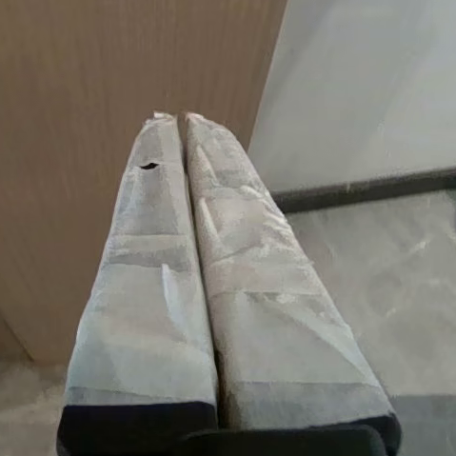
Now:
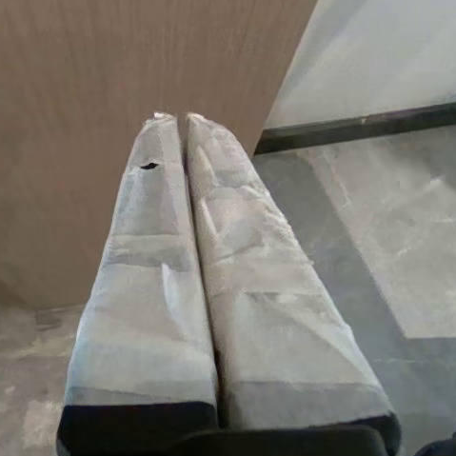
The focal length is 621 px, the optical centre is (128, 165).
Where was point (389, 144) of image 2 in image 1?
[373, 210]
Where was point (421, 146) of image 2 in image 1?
[403, 211]
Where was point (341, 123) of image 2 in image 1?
[327, 190]
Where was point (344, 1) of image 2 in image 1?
[318, 71]
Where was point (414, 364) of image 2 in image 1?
[409, 421]
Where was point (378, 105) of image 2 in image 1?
[360, 172]
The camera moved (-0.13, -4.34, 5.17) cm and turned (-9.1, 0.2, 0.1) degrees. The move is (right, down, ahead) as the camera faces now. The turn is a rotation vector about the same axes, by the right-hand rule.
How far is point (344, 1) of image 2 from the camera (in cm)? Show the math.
Match in image 1: (318, 71)
Lens distortion: small
Corrected for the turn = (318, 71) rotated by (9.1, -0.2, -0.1) degrees = (323, -33)
Parallax in y = -33 - 1 = -34 px
Pixels from centre = -33 - 165 = -198 px
Depth = (focal length × move down - pixels from centre × move ahead) / parallax = (621 × (-4.34) - (-198) × 5.17) / (-34) = (-2695.14 - (-1023.66)) / (-34) = -1671.48 / (-34) = 49.2 cm
